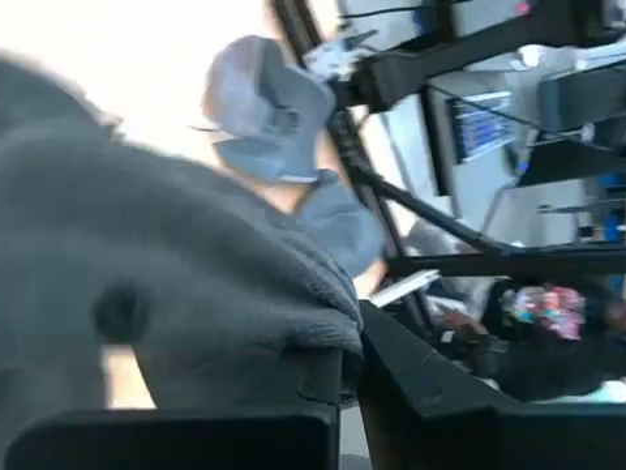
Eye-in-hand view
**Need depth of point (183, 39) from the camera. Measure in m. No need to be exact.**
0.53 m.

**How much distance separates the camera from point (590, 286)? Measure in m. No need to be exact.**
Around 1.58 m.

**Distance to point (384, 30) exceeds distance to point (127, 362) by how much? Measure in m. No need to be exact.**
My estimate is 0.46 m.

